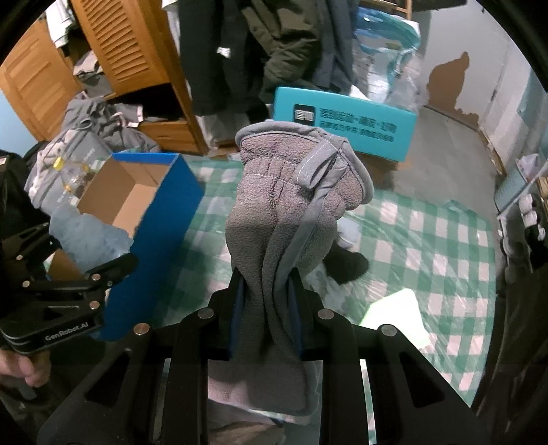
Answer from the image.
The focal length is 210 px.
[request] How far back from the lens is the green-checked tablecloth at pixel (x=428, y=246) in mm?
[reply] 288
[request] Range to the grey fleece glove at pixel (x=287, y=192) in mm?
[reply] 121
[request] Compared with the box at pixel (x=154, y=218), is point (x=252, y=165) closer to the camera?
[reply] yep
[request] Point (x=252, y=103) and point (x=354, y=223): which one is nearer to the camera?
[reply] point (x=354, y=223)
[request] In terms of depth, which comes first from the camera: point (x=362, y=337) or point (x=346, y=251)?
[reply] point (x=362, y=337)
